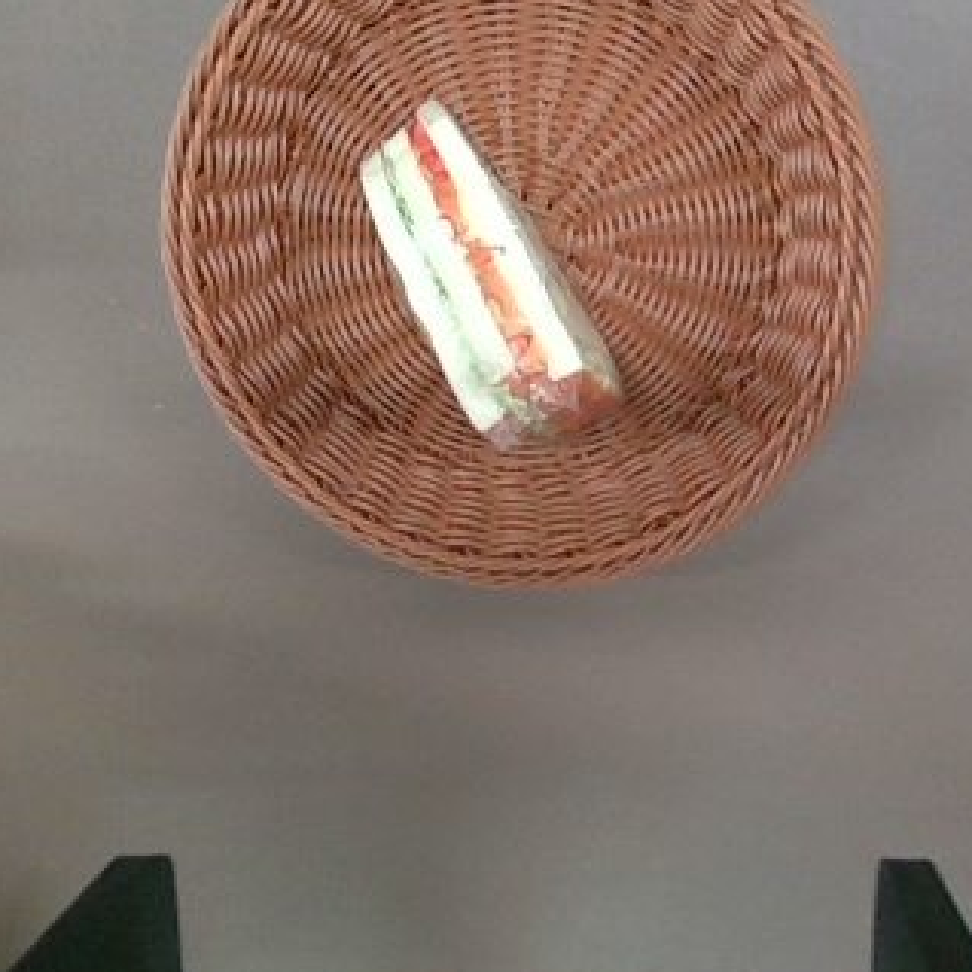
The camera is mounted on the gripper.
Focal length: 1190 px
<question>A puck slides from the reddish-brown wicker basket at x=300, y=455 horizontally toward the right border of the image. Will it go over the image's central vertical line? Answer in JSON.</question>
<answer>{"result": "yes"}</answer>
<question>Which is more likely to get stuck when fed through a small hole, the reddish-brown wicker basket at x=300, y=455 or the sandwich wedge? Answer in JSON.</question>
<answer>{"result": "the reddish-brown wicker basket"}</answer>
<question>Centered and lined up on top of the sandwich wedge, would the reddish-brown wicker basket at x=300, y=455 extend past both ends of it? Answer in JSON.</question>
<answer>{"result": "yes"}</answer>
